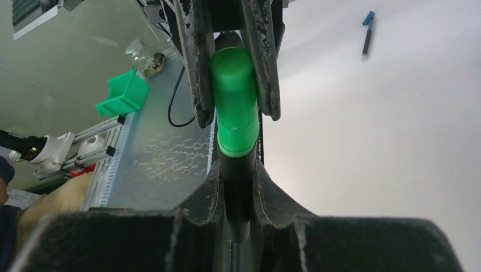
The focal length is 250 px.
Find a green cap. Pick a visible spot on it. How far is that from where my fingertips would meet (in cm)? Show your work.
Where the fingertips would meet: pixel (239, 163), depth ≈ 14.9 cm
Green cap: pixel (231, 62), depth ≈ 9.5 cm
Forward = object depth - fingertip depth = 9.5 - 14.9 = -5.4 cm
Right of the fingertips ≈ -0.3 cm
Down from the fingertips ≈ -4.5 cm
Distance = sqrt(forward^2 + right^2 + down^2) = sqrt((-5.4)^2 + (-0.3)^2 + (-4.5)^2) = 7.0 cm
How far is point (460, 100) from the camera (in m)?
0.358
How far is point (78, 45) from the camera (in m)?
1.397
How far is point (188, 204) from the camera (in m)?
0.081
